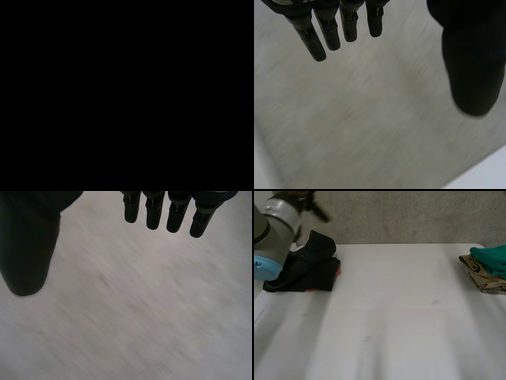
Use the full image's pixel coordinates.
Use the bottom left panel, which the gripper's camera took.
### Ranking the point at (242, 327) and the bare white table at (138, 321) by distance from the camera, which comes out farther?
The point at (242, 327).

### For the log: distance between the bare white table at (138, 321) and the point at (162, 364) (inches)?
7.4 inches.

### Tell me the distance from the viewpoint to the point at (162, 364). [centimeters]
58.9 centimeters.

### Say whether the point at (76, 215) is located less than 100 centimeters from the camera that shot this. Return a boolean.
True

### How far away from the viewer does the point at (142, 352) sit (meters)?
0.578 meters.

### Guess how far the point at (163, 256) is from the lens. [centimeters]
69.3 centimeters.

